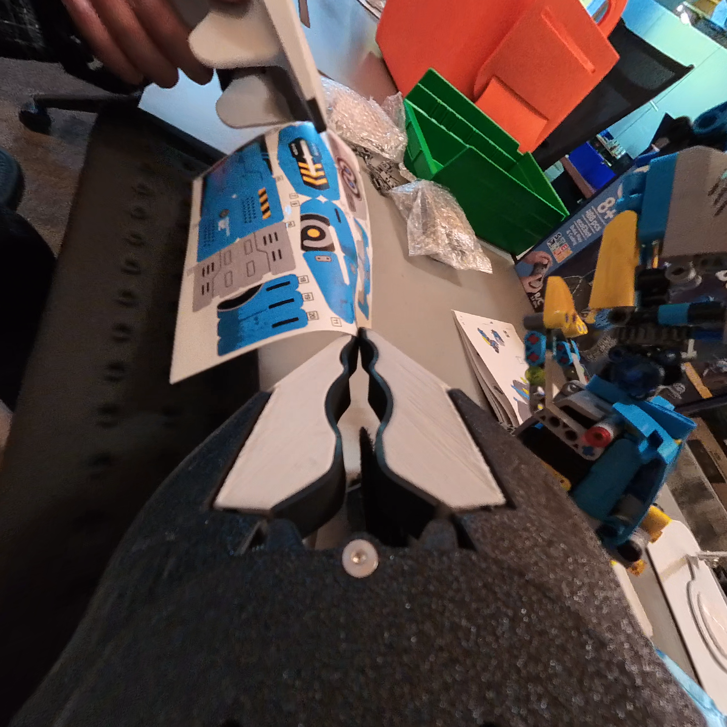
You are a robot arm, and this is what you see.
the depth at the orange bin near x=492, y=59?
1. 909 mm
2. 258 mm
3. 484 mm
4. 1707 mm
3

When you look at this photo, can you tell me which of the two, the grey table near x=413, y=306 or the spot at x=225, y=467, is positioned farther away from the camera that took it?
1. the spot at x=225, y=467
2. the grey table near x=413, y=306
2

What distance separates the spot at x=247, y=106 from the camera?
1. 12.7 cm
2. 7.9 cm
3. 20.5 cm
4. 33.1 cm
3

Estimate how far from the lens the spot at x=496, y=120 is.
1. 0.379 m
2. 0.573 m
2

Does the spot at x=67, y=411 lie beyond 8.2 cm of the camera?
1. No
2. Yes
2

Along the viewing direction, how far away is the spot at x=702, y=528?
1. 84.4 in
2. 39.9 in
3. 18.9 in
1

